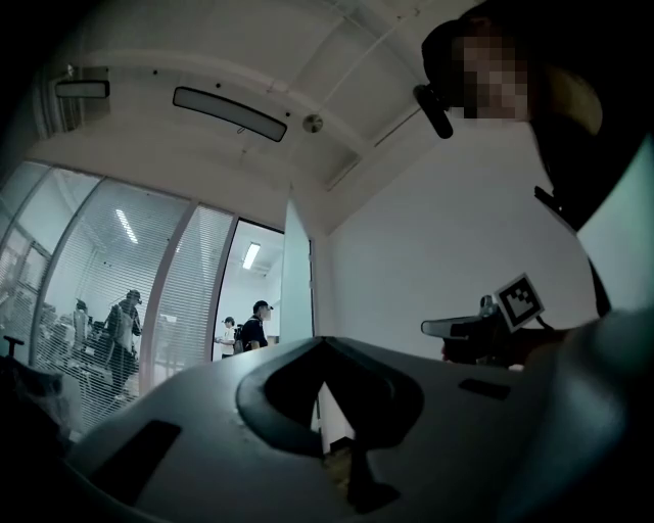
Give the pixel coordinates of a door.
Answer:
(297, 282)

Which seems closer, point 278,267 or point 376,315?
point 376,315

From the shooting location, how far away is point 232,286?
139.00 inches

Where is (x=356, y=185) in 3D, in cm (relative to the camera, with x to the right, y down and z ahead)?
(42.7, -112.2, 212.7)

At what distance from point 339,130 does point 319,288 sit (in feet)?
6.692

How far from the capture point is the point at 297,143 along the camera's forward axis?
77.82 inches

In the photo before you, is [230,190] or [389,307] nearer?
[389,307]

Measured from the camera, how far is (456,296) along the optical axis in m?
0.768

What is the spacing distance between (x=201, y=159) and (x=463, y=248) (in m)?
2.681

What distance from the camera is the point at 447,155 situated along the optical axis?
941 millimetres

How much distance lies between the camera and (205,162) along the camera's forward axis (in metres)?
1.370

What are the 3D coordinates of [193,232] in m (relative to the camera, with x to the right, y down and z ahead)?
(-1.159, -0.250, 1.084)

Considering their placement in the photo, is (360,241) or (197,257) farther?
(360,241)

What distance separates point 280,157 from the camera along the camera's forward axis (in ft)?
7.097

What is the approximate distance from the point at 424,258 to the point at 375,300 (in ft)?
1.718

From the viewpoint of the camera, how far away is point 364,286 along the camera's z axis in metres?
1.395

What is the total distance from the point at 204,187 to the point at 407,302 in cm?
216.2

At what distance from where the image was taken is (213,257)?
1.122 m
